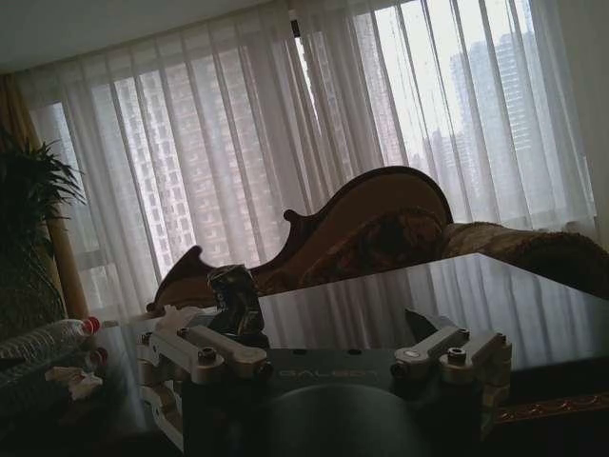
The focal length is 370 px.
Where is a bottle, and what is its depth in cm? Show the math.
Location: (45, 343)
Opposite edges: (44, 325), (56, 357)
Apparent size = √((56 − 44)² + (357 − 325)²) = 34 px
Actual size ≈ 5.5 cm
Depth = focal length × actual size ÷ apparent size = 370 × 5.5 ÷ 34 = 59.9 cm
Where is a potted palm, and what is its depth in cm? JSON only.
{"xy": [36, 181], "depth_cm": 198.6}
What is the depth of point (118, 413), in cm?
34.5
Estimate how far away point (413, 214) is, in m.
1.65
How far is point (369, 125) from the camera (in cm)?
249.5
